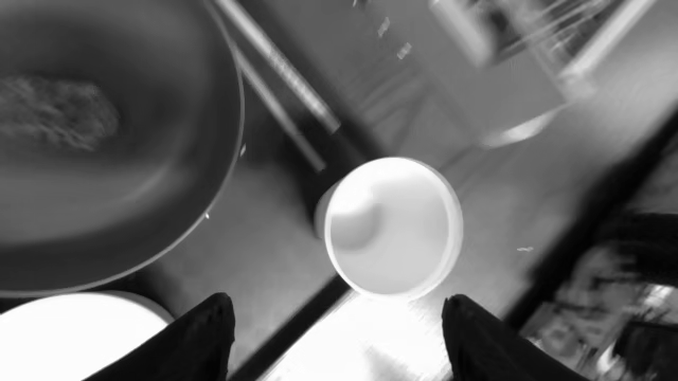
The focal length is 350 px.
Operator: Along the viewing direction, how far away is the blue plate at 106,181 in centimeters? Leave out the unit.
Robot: 22.2
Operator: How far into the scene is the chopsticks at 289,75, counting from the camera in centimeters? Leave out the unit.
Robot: 25.4
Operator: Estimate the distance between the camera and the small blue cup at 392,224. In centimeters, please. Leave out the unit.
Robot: 25.4
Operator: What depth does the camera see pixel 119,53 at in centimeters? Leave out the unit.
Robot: 22.4
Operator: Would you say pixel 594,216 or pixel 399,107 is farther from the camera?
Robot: pixel 594,216
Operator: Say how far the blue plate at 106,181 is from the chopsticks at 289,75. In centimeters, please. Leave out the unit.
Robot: 14.3
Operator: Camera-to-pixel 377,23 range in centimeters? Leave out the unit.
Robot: 28.0
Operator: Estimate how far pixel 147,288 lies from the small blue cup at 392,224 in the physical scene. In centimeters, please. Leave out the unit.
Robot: 17.4
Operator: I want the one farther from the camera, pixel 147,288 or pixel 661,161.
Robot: pixel 661,161
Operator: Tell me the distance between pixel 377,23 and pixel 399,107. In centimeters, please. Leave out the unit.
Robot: 7.0
